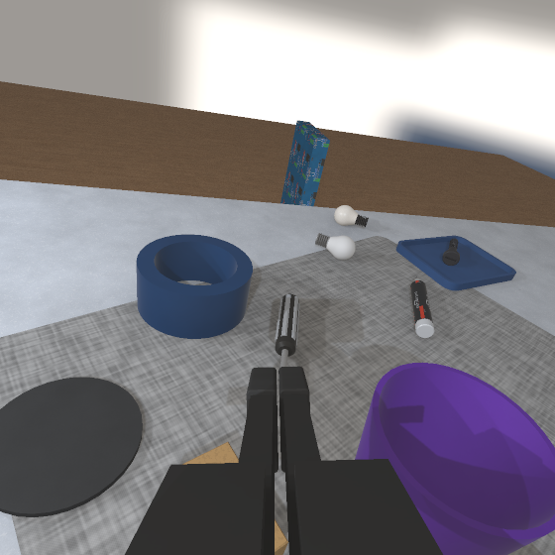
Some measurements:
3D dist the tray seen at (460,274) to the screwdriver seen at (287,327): 31 cm
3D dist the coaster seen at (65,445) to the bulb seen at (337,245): 36 cm
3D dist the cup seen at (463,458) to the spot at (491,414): 3 cm
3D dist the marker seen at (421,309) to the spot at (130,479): 32 cm
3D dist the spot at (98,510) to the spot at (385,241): 50 cm
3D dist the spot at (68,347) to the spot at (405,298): 36 cm
